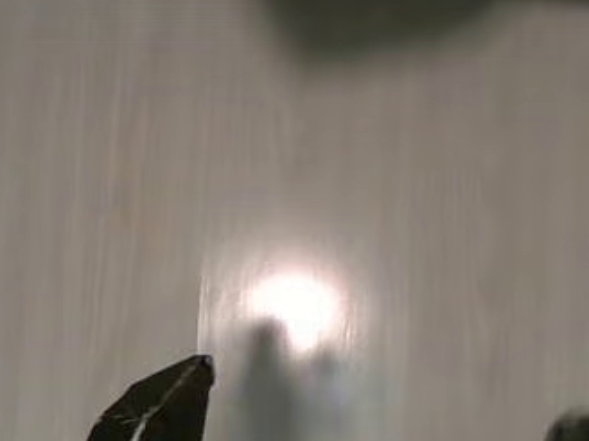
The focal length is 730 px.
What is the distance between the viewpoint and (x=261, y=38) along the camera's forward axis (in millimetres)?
713

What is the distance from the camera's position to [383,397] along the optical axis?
636mm

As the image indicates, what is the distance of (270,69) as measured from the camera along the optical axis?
2.311 feet

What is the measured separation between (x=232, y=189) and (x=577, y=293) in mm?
331

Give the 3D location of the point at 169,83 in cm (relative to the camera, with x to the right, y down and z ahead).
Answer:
(-11.6, -12.8, 70.7)

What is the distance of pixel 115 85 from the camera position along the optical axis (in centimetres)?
71.0

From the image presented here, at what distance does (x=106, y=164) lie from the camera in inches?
27.50

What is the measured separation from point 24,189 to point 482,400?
451mm

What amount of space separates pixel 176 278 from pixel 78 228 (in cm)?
10.0

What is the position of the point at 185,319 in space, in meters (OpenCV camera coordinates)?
(-0.095, 0.088, 0.648)

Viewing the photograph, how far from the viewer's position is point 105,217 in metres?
0.68

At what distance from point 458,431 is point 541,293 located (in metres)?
0.15

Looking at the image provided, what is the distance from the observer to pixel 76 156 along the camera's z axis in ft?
2.30

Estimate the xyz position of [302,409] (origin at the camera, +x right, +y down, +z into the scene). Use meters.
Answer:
(0.007, 0.166, 0.636)

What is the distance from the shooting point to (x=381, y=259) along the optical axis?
666 millimetres

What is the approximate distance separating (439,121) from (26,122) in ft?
1.26

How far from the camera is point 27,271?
0.68 metres

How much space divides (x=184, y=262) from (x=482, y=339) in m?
0.28
